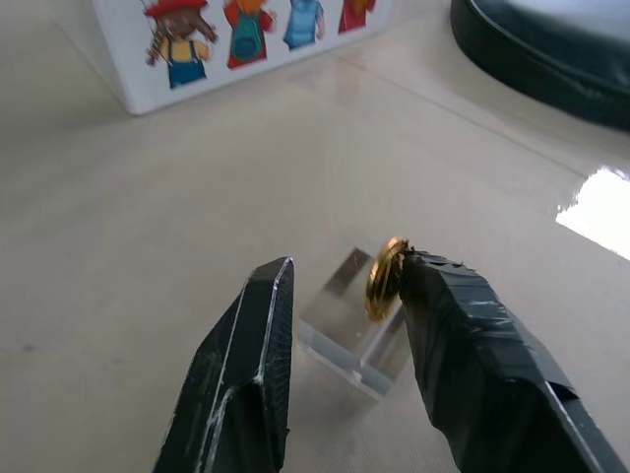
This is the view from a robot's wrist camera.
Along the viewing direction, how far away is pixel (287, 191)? About 0.154 m.
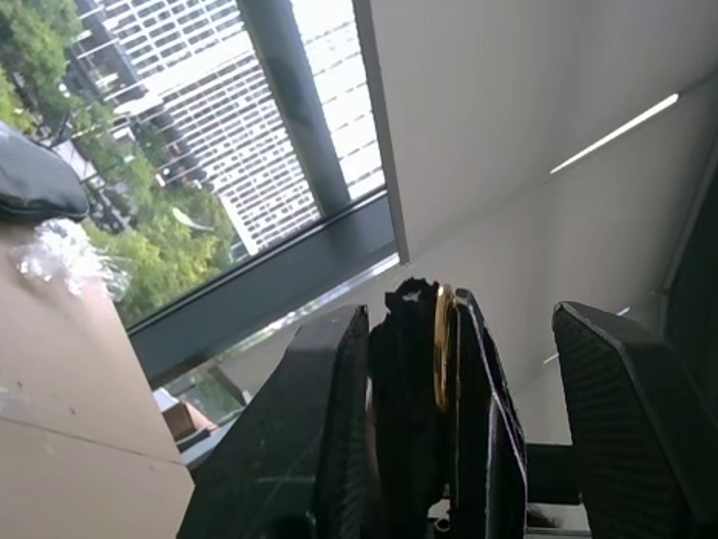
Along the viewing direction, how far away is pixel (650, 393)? About 0.068 m.
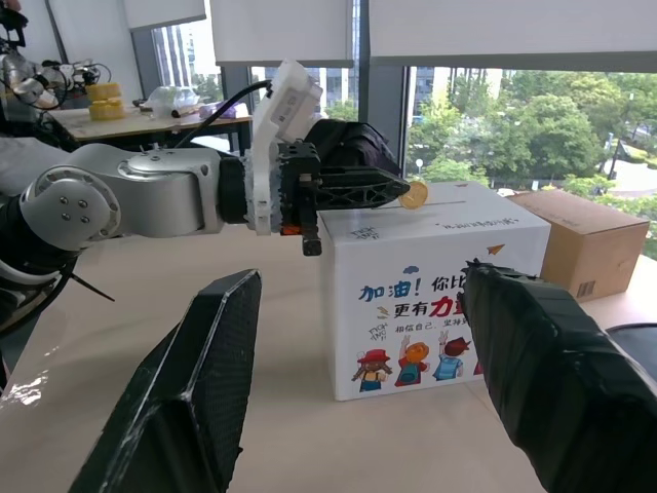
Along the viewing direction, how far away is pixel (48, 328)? About 0.430 m.
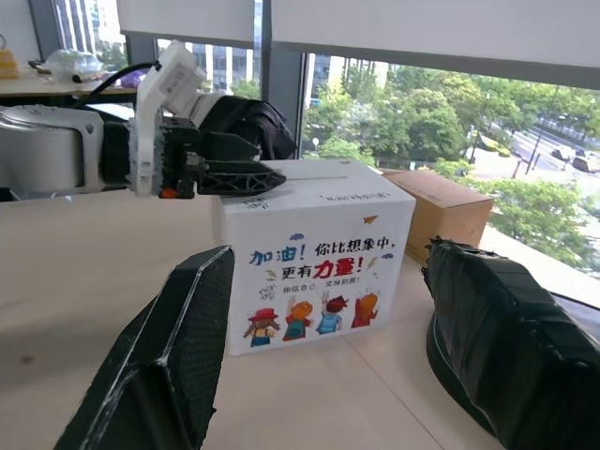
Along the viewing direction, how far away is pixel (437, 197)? About 0.469 m.
